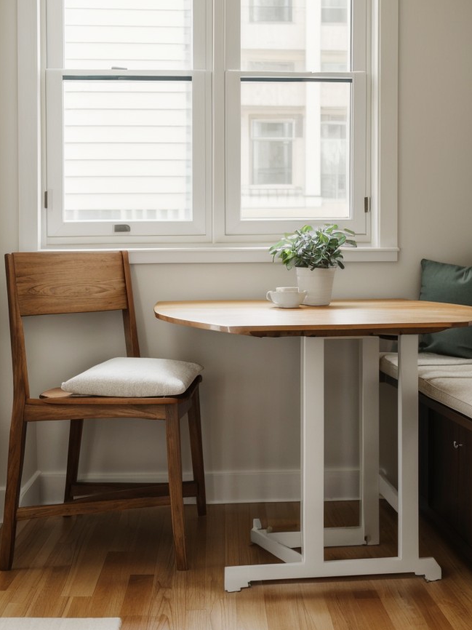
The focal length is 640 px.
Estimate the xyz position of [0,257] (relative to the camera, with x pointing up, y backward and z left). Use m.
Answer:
(0.22, -2.38, 0.88)

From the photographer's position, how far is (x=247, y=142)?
2533mm

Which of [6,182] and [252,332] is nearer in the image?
[252,332]

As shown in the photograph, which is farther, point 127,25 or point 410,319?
point 127,25

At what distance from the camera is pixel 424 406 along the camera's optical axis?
229 centimetres

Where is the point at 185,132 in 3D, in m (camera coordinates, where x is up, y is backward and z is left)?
(0.72, -2.51, 0.20)

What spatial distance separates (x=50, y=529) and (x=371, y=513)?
1119 millimetres

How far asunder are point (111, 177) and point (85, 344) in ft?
2.18

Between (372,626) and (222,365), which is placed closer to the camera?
(372,626)

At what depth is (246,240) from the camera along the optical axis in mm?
2557

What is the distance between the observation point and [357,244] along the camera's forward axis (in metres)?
2.58

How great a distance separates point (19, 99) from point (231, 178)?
2.78ft

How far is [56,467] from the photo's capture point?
251cm

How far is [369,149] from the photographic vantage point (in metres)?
2.56

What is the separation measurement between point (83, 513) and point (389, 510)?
1147 millimetres

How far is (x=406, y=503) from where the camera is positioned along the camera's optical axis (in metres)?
1.86

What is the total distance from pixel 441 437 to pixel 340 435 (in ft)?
1.62

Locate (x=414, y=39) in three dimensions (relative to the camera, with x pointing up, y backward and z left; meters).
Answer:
(1.08, -2.48, -0.70)

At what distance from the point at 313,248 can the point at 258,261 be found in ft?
1.41

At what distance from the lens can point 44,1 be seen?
7.90 feet

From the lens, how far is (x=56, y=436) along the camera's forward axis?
2498 mm
